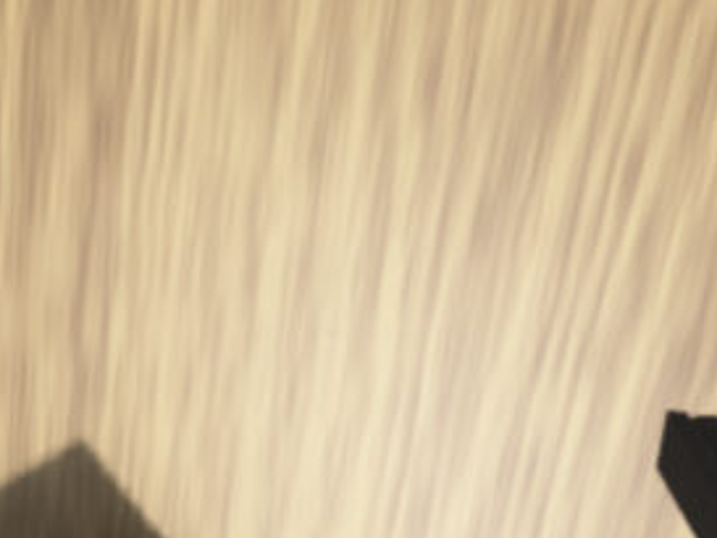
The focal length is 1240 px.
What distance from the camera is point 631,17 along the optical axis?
0.213m

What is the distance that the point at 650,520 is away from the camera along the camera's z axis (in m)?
0.260

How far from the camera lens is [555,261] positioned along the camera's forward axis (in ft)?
0.759

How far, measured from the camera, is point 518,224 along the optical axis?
227mm

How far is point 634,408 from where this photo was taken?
9.76 inches

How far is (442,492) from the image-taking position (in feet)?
0.822
